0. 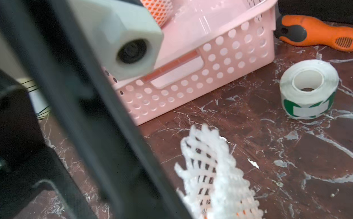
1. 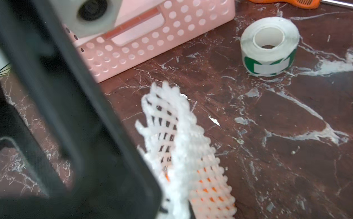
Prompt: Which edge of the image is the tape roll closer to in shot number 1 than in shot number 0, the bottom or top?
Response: top

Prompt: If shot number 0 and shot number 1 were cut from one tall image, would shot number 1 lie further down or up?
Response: down

